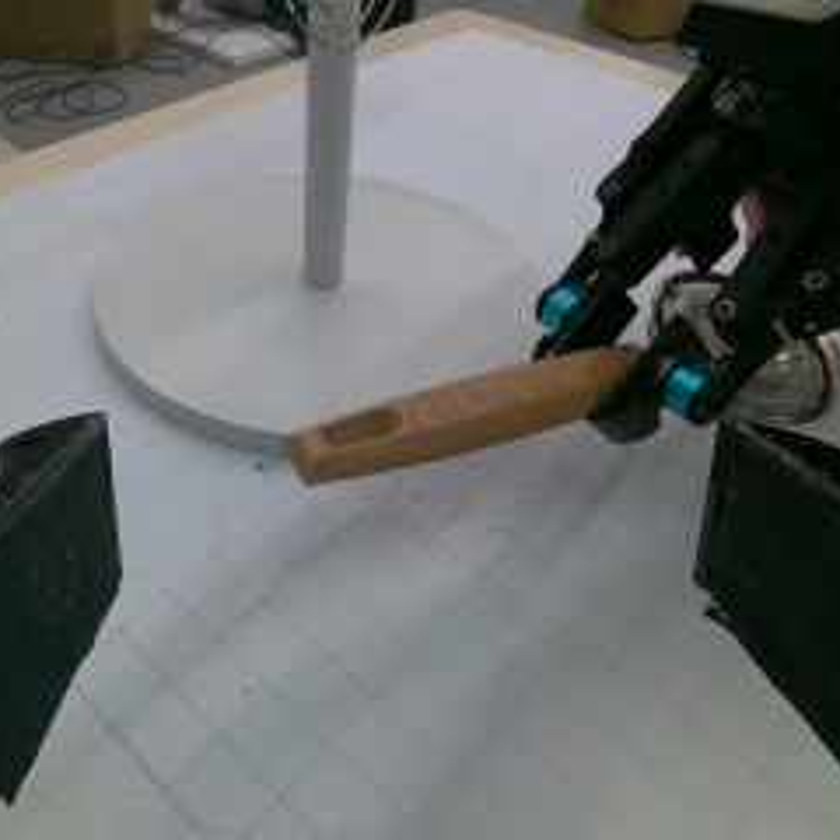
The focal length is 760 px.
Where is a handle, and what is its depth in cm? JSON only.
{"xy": [498, 407], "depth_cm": 21.3}
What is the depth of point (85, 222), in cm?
40.2
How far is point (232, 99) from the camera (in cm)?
52.8
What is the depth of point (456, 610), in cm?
24.7
